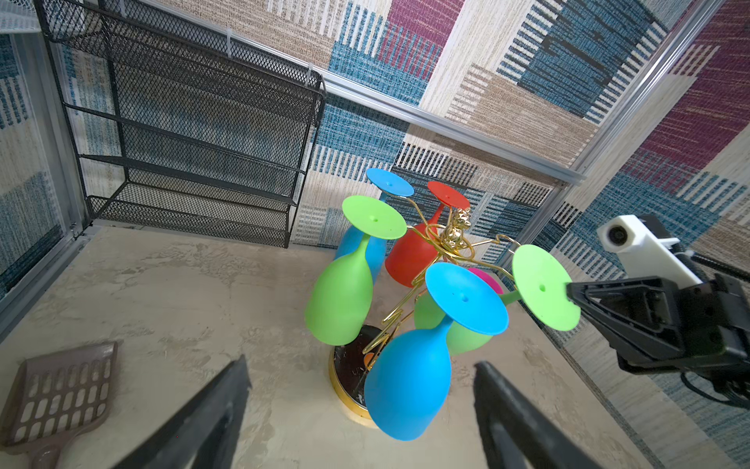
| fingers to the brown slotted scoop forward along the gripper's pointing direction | 131 millimeters |
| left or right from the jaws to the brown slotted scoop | left |
